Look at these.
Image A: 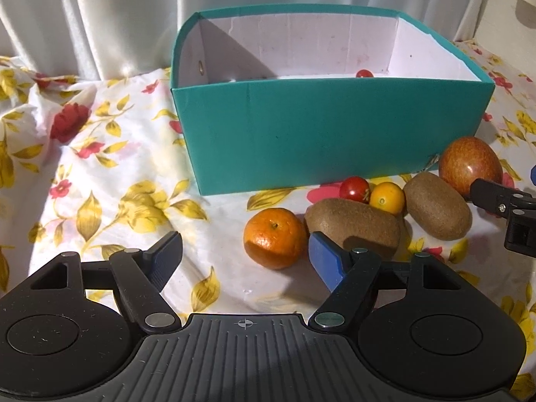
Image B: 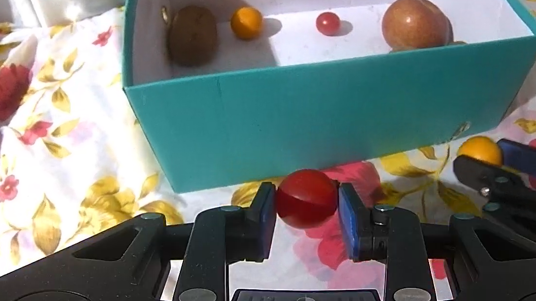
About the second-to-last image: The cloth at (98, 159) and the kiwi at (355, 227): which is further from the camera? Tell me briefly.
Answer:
That would be the cloth.
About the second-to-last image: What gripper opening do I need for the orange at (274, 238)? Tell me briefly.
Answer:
4.4 centimeters
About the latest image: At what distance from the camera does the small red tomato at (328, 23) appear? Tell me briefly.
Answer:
Its depth is about 36.2 centimeters.
